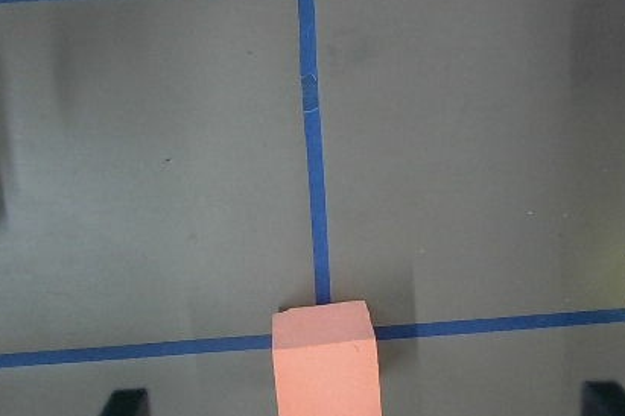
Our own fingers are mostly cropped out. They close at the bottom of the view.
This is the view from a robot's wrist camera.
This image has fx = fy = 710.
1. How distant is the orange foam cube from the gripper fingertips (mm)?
255 millimeters
